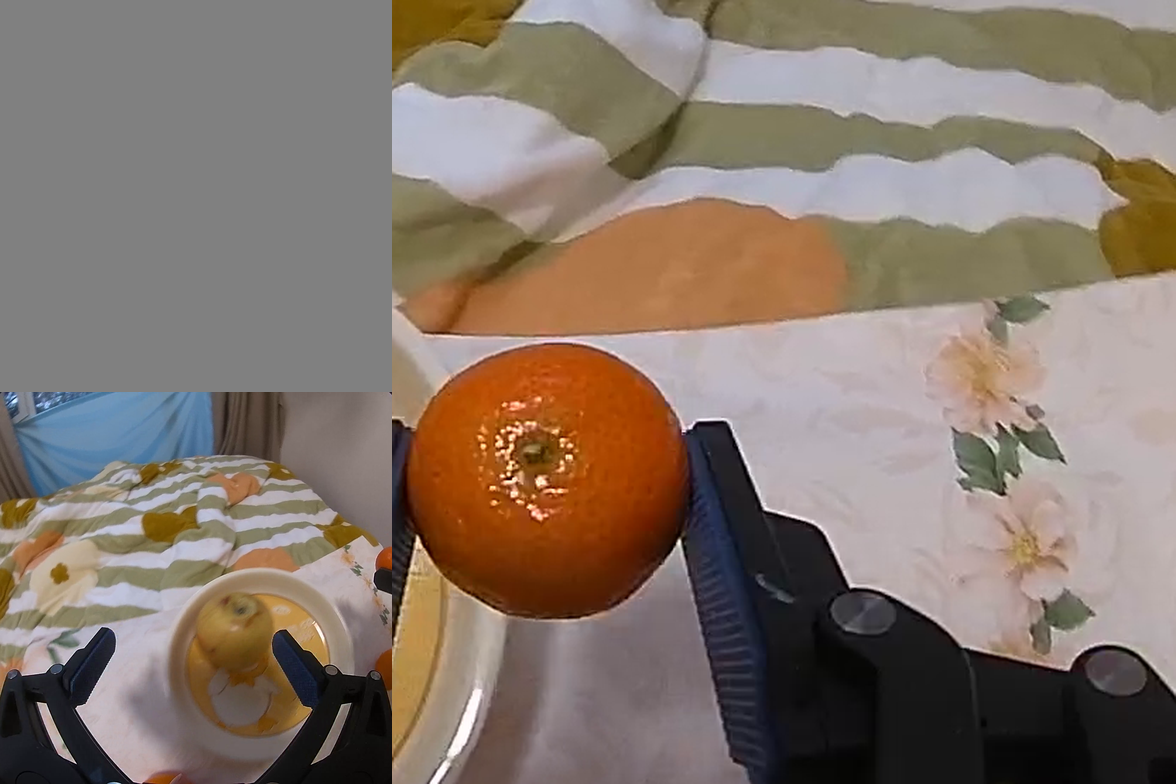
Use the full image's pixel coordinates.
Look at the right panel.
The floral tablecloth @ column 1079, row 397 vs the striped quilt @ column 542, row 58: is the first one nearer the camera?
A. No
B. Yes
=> B. Yes
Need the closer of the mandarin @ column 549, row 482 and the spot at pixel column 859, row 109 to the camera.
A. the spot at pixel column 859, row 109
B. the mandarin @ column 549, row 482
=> B. the mandarin @ column 549, row 482
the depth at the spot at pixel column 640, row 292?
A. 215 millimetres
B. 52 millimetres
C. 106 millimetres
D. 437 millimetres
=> D. 437 millimetres
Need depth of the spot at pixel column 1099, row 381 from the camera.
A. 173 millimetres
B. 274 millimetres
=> B. 274 millimetres
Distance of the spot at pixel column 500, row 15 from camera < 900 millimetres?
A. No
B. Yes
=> B. Yes
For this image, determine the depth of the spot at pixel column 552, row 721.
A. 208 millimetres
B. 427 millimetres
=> A. 208 millimetres
